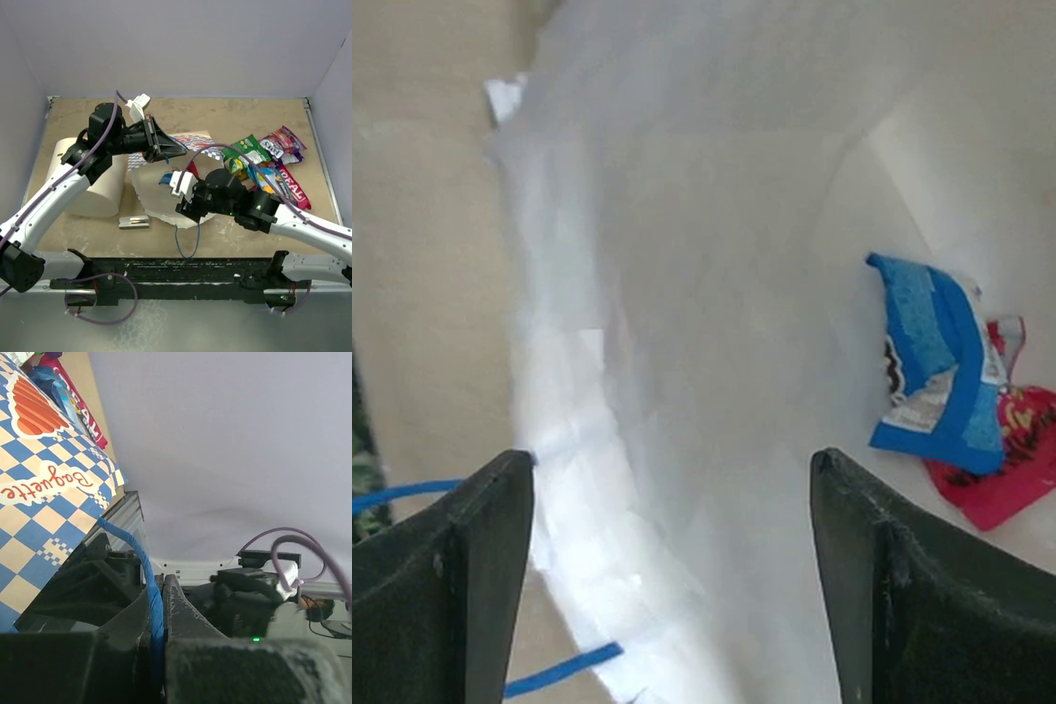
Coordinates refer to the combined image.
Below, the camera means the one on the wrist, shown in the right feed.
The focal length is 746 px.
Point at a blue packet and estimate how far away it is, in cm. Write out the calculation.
Position in the image: (926, 360)
Edges: (888, 365), (1001, 362)
Span in the image = sqrt((1001 - 888)^2 + (365 - 362)^2) = 113 px
Physical span ≈ 5.6 cm
Distance = focal length * physical span / span in the image = 746 * 5.6 / 113 = 37.0 cm
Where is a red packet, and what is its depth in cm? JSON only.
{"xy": [1043, 451], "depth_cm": 37.2}
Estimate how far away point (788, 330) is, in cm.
38.9
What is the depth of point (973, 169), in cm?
41.9
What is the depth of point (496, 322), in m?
0.371
